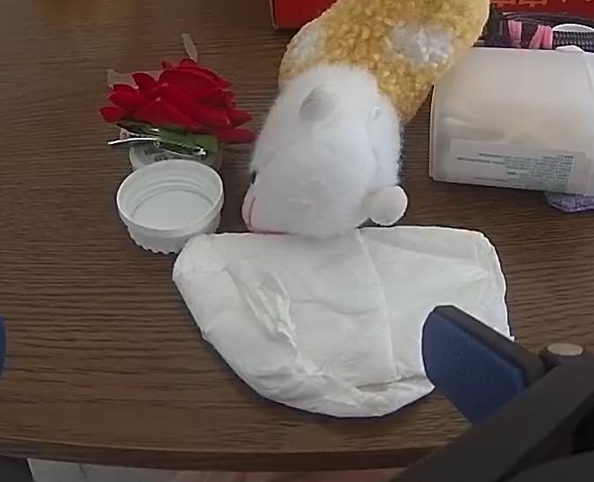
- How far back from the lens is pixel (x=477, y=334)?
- about 12.0 cm
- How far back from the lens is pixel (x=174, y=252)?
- about 24.6 cm
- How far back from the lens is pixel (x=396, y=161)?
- about 23.3 cm
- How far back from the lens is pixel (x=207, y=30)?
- about 38.3 cm
